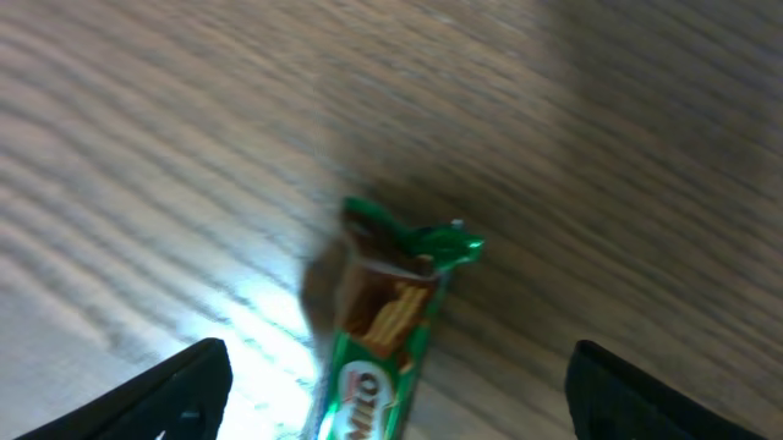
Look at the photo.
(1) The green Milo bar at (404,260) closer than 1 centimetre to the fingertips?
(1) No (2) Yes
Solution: (1) No
